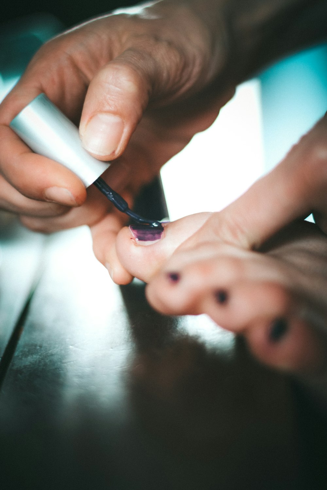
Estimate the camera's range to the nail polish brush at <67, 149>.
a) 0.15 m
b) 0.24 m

a)

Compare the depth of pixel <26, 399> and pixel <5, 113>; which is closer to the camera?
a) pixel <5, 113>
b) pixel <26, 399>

b)

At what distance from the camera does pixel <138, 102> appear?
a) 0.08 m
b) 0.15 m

b)

